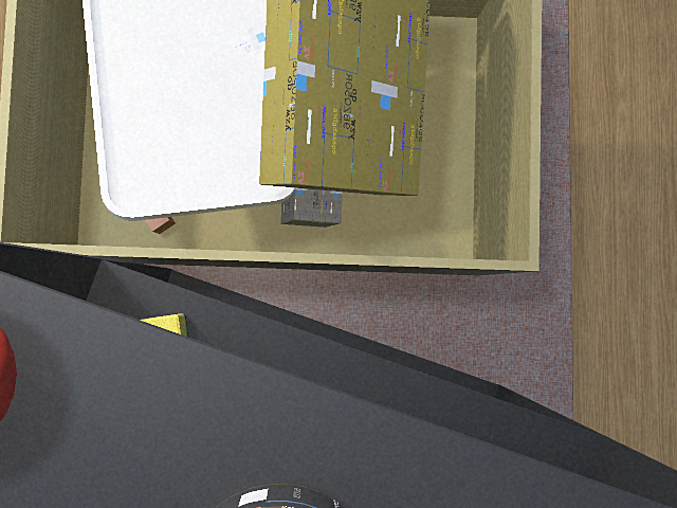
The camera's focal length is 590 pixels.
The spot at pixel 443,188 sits eighty-eight centimetres from the camera.
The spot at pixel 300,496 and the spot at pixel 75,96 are seventy-five centimetres apart.
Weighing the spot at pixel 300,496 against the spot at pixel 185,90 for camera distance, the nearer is the spot at pixel 300,496.
